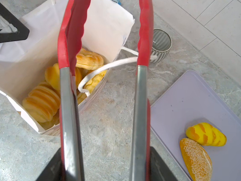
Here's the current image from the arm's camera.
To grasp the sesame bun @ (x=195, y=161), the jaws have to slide right.
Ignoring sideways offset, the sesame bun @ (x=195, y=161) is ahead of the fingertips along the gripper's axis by 188 mm.
